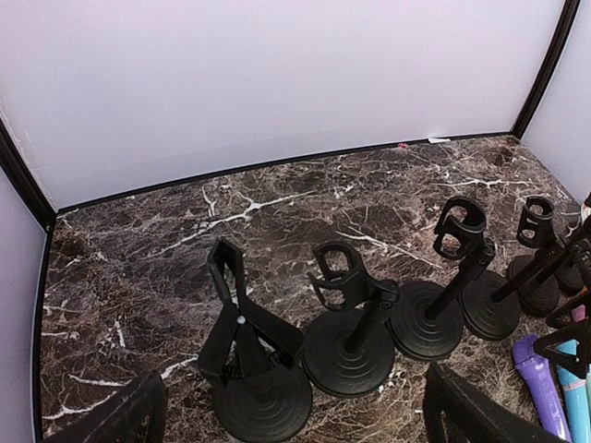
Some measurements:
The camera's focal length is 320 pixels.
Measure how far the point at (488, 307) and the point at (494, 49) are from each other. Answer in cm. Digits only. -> 55.4
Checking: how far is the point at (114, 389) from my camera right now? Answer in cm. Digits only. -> 30.1
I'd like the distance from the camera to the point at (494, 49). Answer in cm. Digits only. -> 52.1
